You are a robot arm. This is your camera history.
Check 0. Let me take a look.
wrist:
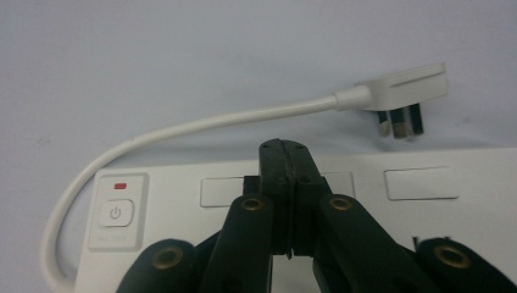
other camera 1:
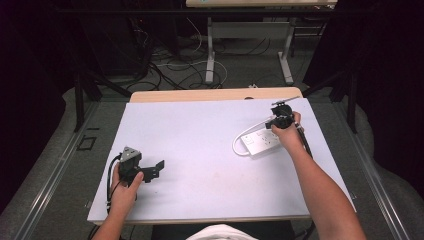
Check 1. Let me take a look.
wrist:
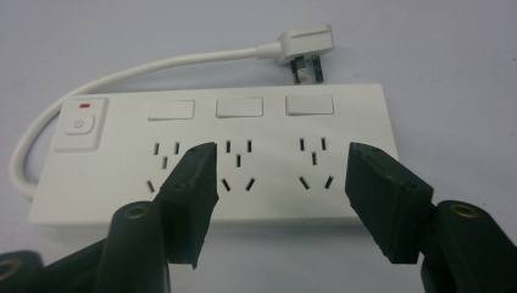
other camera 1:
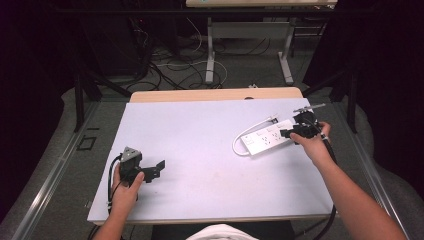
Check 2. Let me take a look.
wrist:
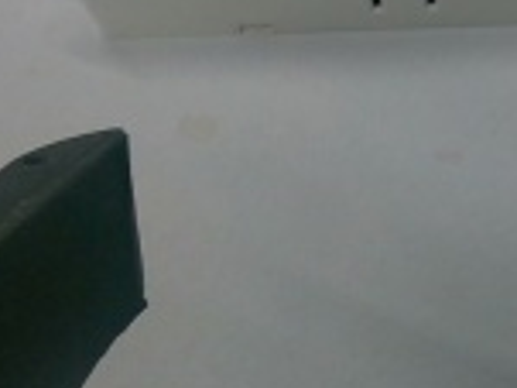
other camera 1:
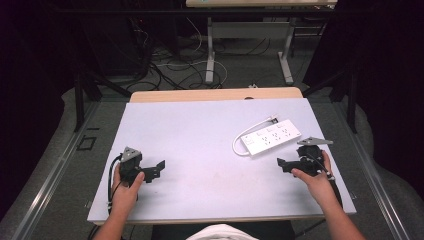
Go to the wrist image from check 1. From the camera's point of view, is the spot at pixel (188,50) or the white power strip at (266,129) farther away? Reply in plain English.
The spot at pixel (188,50), it's more distant.
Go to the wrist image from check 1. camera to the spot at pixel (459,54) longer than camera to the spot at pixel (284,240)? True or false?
true
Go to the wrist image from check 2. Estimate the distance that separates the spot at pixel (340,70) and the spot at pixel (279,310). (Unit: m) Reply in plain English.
It's about 0.057 metres.
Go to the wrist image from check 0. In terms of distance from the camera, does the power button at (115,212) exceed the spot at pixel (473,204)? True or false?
true
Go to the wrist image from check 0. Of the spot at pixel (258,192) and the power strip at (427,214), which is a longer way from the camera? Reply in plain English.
That would be the power strip at (427,214).
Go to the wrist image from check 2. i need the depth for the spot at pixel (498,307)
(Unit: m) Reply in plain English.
I'd estimate 0.144 metres.
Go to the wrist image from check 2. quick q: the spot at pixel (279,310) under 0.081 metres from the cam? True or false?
false
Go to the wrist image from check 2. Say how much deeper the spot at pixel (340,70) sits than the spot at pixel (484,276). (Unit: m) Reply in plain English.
Something like 0.028 metres.
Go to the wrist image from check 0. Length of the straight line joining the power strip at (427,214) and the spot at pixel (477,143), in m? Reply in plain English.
My estimate is 0.063 metres.
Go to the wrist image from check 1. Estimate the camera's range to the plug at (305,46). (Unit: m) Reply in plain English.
It's about 0.175 metres away.
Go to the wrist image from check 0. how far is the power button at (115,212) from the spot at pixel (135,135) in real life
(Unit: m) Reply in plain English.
Somewhere around 0.062 metres.
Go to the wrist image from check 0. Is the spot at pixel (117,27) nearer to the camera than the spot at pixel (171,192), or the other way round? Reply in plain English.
That's the spot at pixel (171,192).
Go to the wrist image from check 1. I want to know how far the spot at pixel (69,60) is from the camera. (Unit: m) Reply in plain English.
It's roughly 0.225 metres from the lens.
